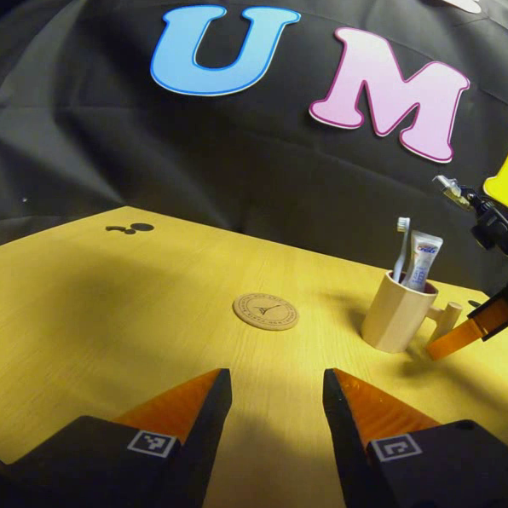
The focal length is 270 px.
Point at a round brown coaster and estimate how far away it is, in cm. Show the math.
Location: (267, 311)
Opposite edges: (232, 305), (297, 317)
Size in the image = √((297 − 232)² + (317 − 305)²) = 66 px
Physical size ≈ 9.0 cm
Depth = focal length × physical size / size in the image = 270 × 9.0 / 66 = 36.8 cm
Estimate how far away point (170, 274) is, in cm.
39.1
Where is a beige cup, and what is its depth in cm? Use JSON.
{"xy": [399, 308], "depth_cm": 30.6}
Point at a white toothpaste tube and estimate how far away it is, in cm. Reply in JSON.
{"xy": [425, 243], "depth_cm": 32.9}
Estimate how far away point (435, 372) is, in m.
0.286
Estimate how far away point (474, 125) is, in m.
0.497
